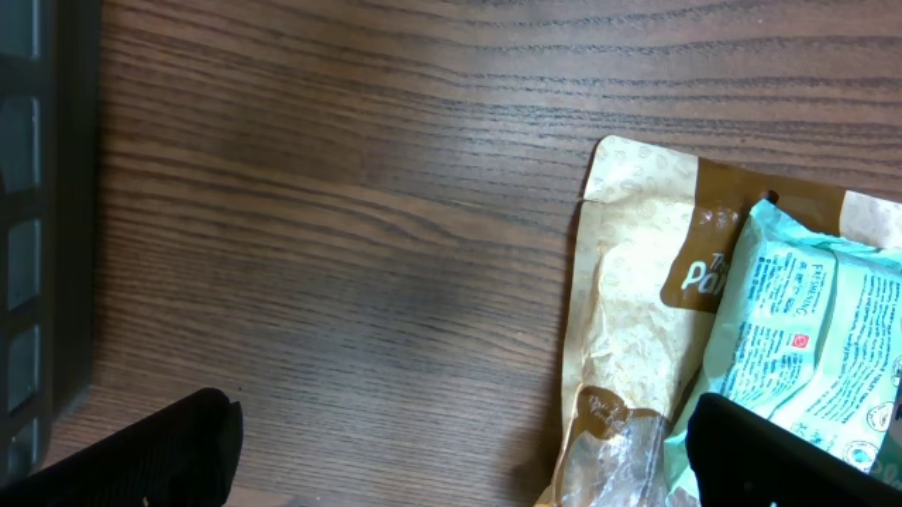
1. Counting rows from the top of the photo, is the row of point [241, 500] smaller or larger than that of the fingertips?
larger
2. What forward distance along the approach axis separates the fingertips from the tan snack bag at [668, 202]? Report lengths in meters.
approx. 0.107 meters
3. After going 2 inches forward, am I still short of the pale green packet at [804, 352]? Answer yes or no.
yes
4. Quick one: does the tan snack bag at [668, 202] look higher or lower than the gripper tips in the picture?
higher
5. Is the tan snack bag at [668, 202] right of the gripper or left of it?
right
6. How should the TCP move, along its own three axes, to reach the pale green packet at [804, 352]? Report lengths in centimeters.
right: 13.6 centimeters; down: 3.9 centimeters; forward: 7.0 centimeters
